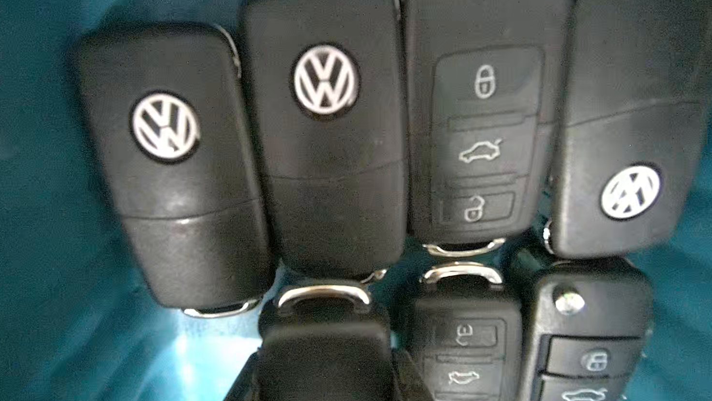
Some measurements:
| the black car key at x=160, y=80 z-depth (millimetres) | 62 |
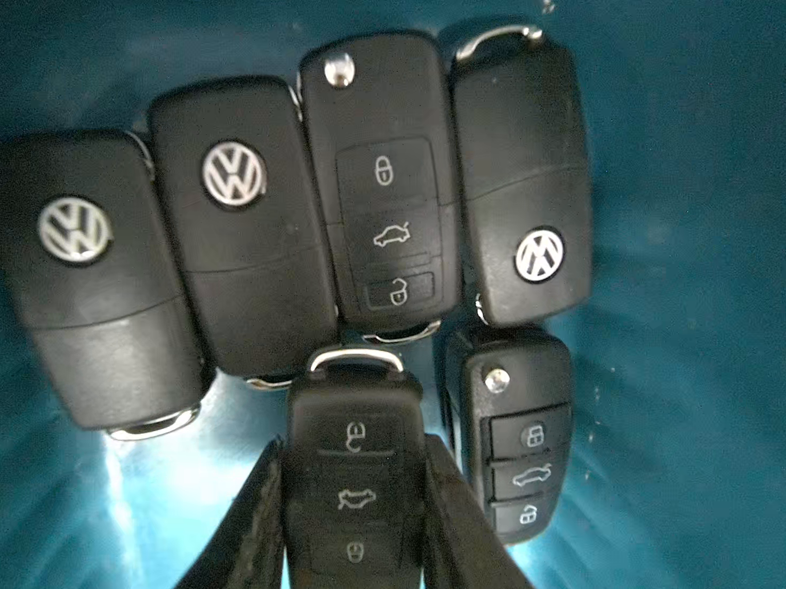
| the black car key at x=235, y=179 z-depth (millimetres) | 73 |
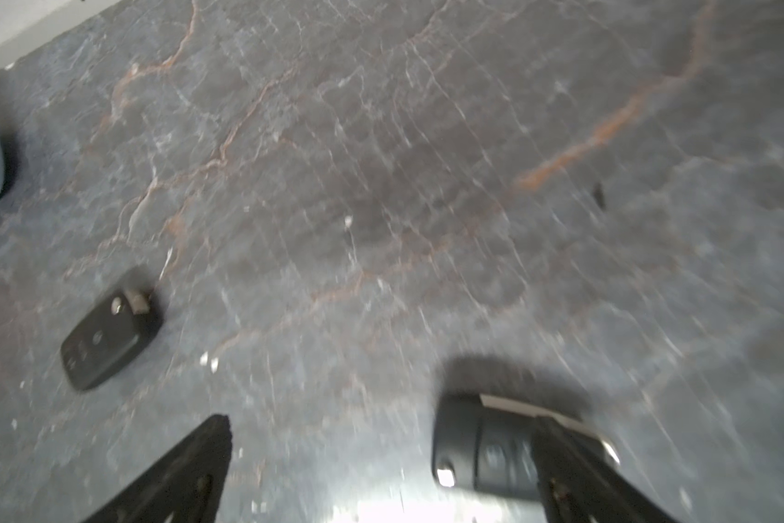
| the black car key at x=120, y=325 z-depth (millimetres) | 164 |
